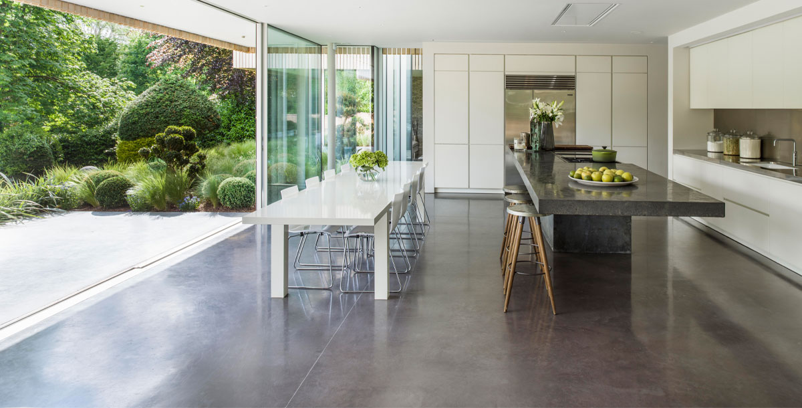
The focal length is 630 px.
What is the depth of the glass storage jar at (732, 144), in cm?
773.8
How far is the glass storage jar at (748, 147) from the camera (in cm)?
729.7
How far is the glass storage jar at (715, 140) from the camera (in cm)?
831.2
